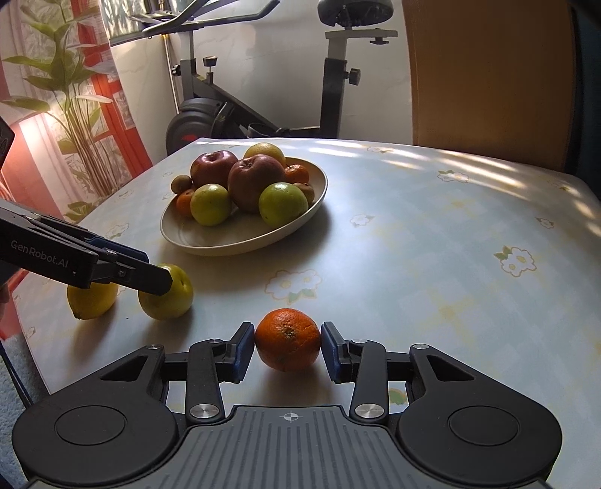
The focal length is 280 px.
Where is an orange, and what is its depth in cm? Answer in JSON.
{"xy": [287, 339], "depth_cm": 13.5}
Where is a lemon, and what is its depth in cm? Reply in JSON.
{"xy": [92, 299], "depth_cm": 21.5}
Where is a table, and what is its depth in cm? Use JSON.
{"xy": [431, 263], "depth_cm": 21.4}
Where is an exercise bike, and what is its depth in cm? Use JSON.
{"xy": [233, 113], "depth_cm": 91.0}
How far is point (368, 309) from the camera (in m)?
0.196
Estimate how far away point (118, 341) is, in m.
0.213
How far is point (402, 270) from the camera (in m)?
0.216
